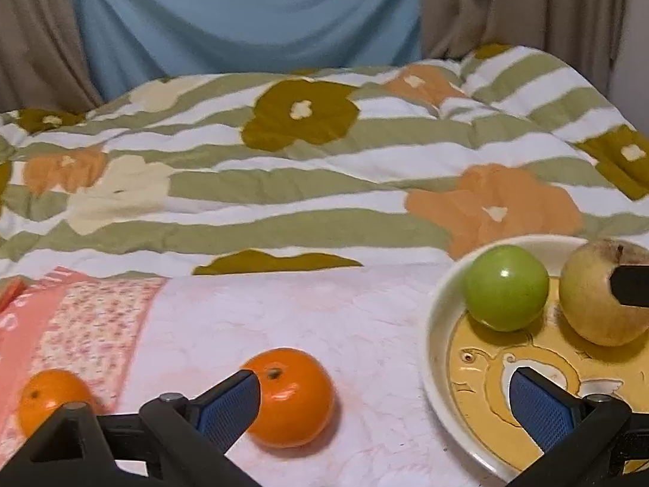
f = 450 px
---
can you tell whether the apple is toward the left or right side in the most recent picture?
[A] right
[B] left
A
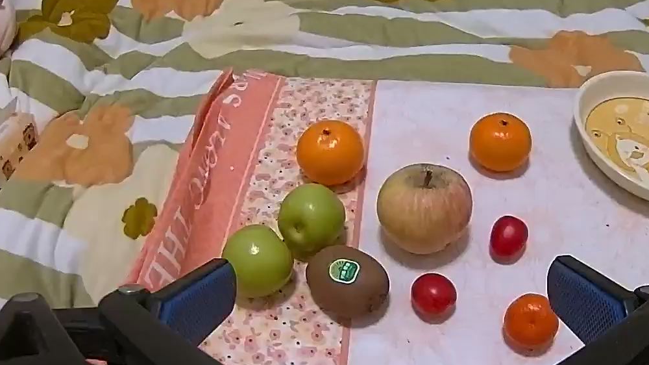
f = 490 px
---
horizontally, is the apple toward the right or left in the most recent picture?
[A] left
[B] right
B
